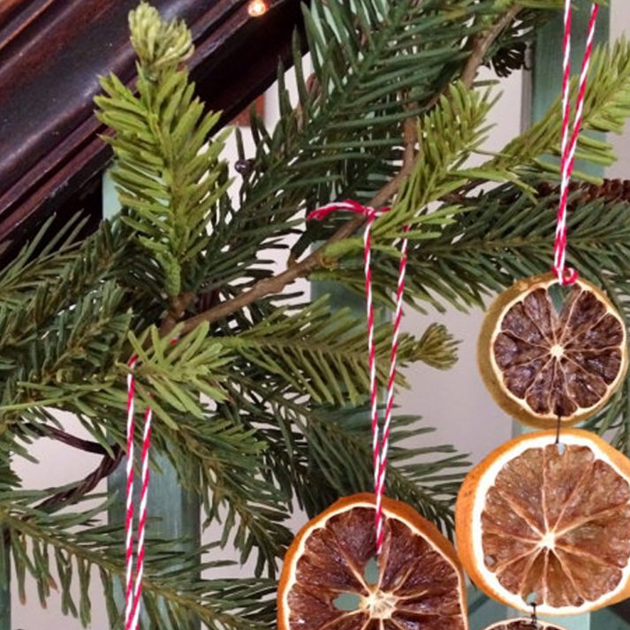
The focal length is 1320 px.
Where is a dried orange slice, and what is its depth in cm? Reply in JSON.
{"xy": [558, 525], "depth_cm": 43.3}
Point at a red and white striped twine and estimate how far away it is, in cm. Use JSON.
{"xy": [393, 367], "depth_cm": 44.7}
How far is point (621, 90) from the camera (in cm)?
42.5
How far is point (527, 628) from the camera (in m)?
0.455
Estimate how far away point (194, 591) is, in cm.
49.0
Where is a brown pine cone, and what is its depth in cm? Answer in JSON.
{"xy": [619, 193], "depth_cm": 51.7}
